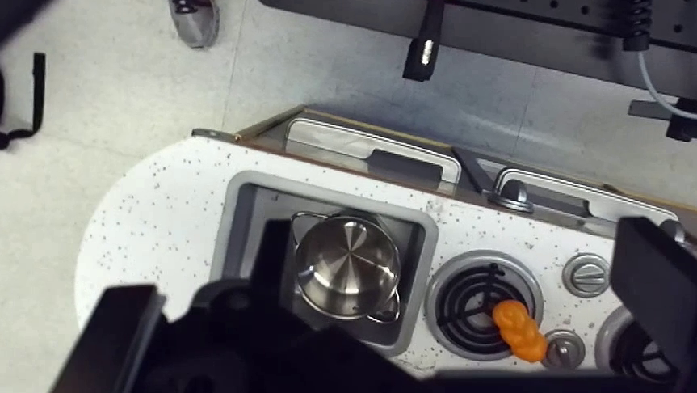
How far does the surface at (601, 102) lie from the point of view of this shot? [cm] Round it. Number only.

119

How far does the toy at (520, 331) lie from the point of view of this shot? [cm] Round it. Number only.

66

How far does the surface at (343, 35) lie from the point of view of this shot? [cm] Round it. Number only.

125

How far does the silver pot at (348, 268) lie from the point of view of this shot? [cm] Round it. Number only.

73

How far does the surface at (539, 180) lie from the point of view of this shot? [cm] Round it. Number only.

80

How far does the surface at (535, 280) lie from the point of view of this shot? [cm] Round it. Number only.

68

